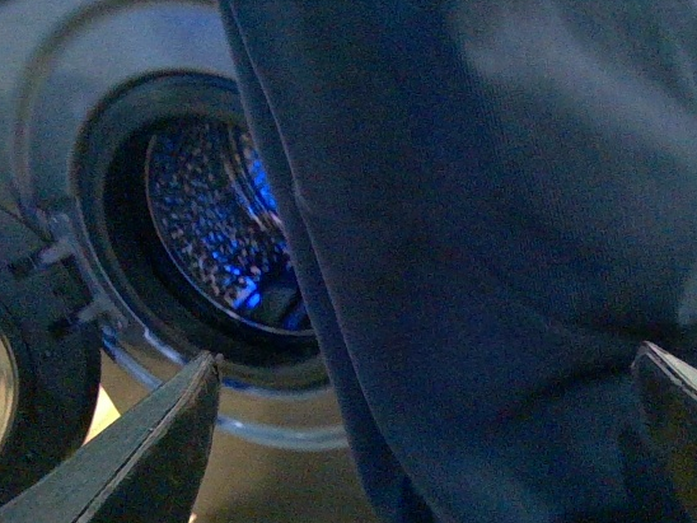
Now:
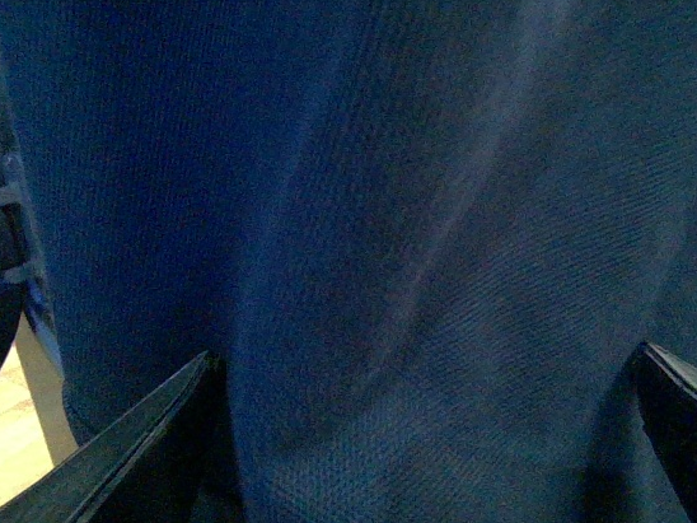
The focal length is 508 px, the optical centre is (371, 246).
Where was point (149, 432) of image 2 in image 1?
on the gripper
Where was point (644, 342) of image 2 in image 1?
on the gripper
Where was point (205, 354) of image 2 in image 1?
on the gripper
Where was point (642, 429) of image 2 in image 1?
on the gripper
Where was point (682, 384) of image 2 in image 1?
on the gripper
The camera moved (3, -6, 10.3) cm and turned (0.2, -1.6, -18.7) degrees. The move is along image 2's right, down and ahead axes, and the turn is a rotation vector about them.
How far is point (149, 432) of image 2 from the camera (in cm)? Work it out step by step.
Match in image 1: it moves with the camera, so can't triangulate
Estimated depth ≈ 7.4 cm
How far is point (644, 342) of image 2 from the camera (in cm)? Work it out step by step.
Match in image 1: it moves with the camera, so can't triangulate
Estimated depth ≈ 9.7 cm
